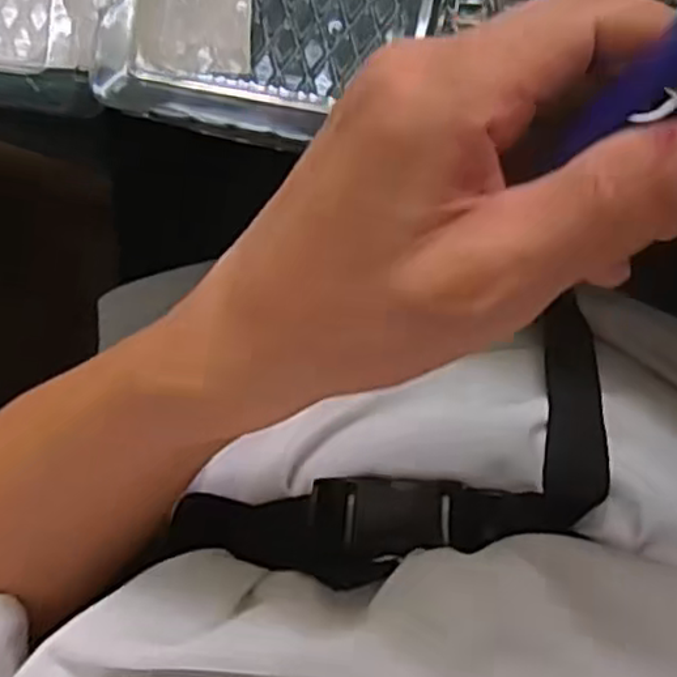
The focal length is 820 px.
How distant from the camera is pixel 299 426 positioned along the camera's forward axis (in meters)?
0.352

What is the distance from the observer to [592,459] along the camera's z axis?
1.084ft

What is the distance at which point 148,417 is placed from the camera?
254mm

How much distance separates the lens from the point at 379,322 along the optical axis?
0.646ft

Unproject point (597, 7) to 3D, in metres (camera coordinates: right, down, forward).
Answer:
(0.060, -0.077, 0.178)

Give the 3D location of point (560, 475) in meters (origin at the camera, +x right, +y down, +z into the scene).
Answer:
(0.088, 0.052, 0.328)

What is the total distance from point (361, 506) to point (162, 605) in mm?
79

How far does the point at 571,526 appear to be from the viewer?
0.325 metres

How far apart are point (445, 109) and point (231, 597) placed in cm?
19.8

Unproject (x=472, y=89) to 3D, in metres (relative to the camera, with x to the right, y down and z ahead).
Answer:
(0.030, -0.056, 0.177)

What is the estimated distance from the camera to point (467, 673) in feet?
0.897

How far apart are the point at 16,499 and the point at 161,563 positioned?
2.22 inches

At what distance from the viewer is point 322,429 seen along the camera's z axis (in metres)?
0.353

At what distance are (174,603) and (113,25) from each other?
0.208m

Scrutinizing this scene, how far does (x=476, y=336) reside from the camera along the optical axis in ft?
0.632

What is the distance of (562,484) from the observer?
0.327 m
